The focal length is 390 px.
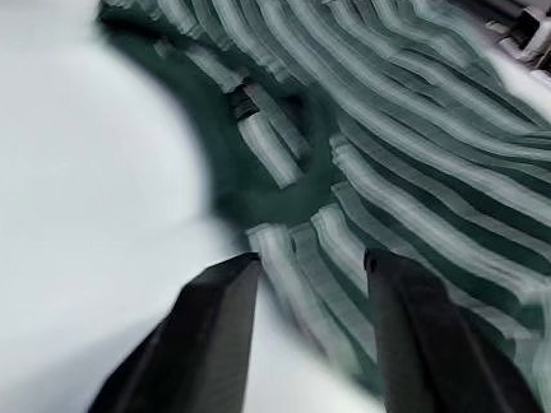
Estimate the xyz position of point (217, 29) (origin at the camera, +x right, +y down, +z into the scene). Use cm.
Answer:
(-3.8, -11.8, 26.9)

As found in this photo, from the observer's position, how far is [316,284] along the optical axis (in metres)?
0.160

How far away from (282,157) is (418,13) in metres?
0.287

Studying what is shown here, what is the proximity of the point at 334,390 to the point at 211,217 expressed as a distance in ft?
0.292

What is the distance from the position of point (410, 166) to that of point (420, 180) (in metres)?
0.012

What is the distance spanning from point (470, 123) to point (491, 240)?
0.125 metres

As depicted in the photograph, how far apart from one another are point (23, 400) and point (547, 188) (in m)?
0.284

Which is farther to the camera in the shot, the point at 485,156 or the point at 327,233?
the point at 485,156

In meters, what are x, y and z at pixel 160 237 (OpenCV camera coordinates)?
(-0.046, 0.013, 0.166)

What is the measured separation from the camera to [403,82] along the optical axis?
0.305 metres

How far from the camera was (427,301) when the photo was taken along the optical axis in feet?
0.220

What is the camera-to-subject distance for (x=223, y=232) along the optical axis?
0.173 m

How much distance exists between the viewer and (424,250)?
0.189 m

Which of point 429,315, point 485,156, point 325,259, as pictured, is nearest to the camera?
point 429,315

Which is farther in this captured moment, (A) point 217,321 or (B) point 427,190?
(B) point 427,190

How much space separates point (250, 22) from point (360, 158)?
5.56 inches

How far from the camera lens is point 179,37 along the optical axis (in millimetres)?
257

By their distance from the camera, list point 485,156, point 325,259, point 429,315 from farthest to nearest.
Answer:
point 485,156 > point 325,259 > point 429,315

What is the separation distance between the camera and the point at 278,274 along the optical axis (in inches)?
6.34

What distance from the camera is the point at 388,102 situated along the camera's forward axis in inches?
10.96

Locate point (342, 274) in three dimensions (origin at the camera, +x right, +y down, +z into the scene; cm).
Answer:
(2.9, 3.0, 16.7)

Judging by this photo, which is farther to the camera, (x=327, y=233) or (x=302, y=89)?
(x=302, y=89)

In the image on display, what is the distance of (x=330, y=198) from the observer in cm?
19.8
